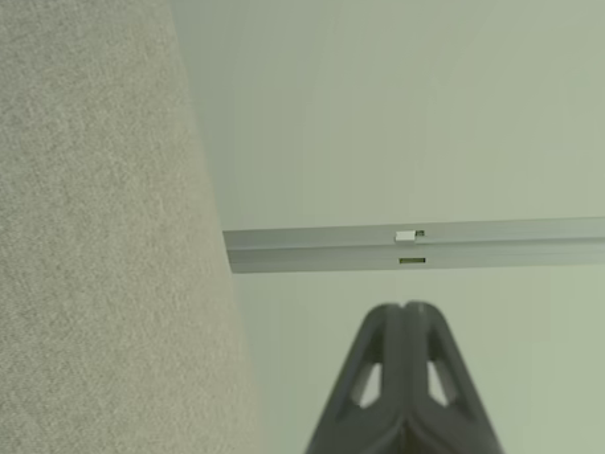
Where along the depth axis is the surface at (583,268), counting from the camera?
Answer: 72.3 centimetres
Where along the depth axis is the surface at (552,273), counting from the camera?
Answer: 73.5 centimetres
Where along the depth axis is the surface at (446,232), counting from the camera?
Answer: 73.1 centimetres
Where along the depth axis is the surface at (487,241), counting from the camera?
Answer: 72.6 centimetres
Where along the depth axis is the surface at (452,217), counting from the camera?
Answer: 72.4 centimetres
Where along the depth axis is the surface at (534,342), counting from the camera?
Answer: 78.2 centimetres
